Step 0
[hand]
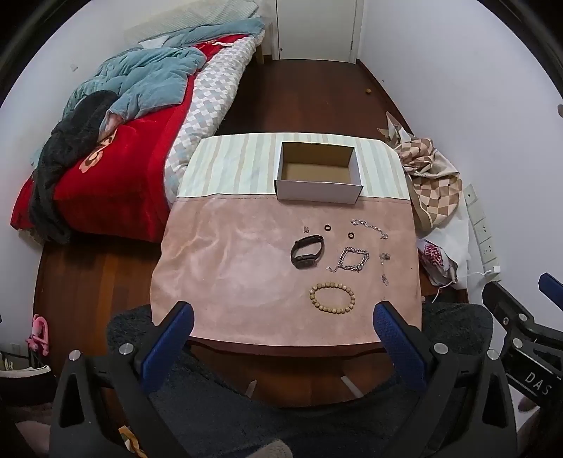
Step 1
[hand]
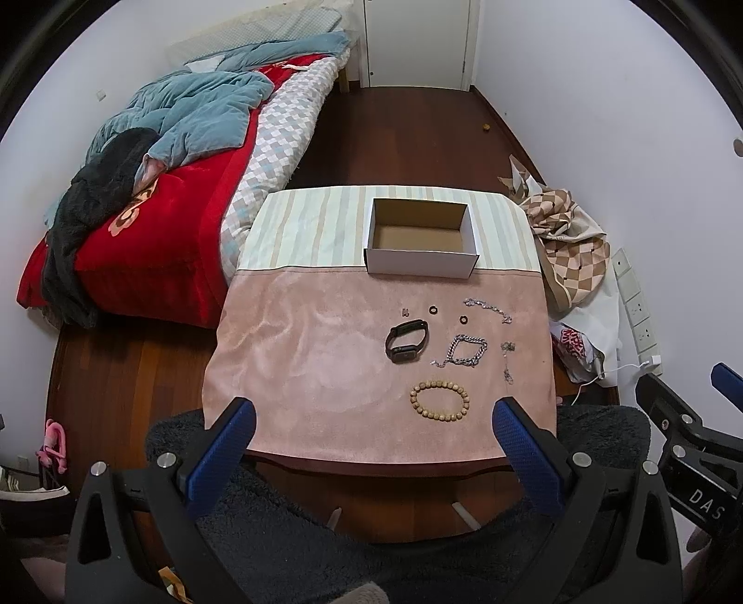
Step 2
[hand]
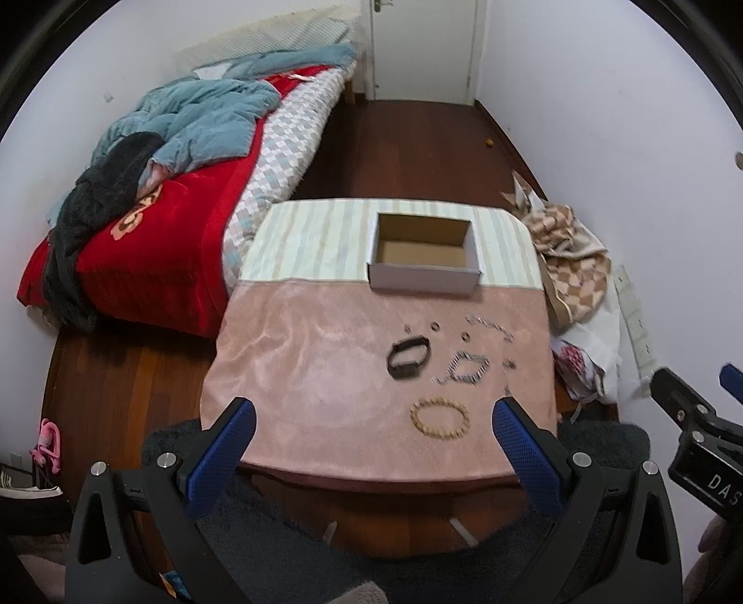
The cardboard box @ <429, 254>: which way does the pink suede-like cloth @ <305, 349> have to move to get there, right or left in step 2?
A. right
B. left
A
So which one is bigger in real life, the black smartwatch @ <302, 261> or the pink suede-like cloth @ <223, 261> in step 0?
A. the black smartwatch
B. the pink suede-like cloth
B
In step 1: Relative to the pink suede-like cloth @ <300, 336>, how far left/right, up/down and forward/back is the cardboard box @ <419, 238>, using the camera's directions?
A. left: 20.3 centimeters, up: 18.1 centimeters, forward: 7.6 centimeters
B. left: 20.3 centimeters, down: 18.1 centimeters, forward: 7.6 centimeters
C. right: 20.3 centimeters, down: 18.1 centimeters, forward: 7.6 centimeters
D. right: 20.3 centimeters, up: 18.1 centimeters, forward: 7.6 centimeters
D
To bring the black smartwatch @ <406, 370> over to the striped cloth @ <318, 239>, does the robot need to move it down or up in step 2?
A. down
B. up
B
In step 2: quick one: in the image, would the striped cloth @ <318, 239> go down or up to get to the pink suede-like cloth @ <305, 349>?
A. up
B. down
B
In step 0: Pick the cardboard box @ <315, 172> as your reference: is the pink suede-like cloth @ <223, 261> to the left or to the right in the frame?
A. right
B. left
B
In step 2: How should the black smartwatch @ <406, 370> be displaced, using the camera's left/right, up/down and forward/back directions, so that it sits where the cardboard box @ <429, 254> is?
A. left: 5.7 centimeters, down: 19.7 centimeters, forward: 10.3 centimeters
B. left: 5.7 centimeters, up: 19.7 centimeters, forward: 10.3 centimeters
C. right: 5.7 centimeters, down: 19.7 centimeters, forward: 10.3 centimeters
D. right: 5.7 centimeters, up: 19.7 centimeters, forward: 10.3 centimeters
D
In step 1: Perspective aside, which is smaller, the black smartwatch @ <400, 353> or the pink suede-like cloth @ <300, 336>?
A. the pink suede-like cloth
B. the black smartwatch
B
